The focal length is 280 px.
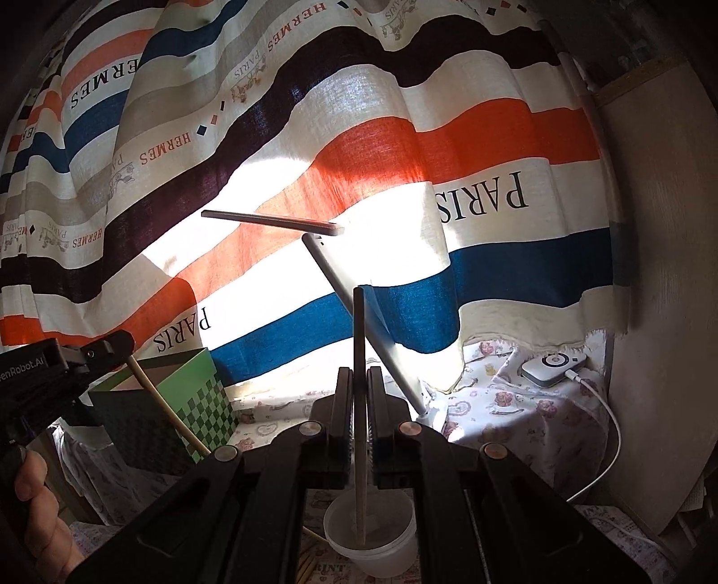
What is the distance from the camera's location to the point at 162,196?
0.287 m

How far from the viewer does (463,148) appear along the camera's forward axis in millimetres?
243

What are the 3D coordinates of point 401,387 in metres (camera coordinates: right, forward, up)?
(0.042, 0.264, -0.084)

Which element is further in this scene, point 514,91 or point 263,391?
point 263,391

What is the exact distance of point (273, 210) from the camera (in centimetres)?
31.3

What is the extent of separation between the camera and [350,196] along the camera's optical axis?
0.756 feet

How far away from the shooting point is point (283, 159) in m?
0.281

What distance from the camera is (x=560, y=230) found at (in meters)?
0.195

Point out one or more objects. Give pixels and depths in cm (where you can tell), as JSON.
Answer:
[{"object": "translucent plastic cup", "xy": [369, 534]}, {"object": "printed tablecloth", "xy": [515, 404], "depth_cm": 27.8}, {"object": "wooden chopstick", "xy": [359, 404]}, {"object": "striped curtain", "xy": [404, 157], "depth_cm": 20.5}, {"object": "open green checkered box", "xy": [179, 404], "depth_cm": 25.3}, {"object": "white desk lamp", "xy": [380, 341], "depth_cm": 26.4}]

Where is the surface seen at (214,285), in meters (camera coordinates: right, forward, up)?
(-0.216, 0.371, 0.026)

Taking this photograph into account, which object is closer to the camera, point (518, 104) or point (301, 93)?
point (518, 104)

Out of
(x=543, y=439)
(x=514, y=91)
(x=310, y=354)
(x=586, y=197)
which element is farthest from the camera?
(x=310, y=354)

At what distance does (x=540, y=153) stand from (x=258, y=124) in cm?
31.7

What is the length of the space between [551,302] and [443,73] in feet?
0.856

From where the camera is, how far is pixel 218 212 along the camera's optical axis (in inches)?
12.54

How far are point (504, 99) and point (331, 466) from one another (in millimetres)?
302

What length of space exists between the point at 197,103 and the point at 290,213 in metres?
0.261

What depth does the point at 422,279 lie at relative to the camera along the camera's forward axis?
22.2cm
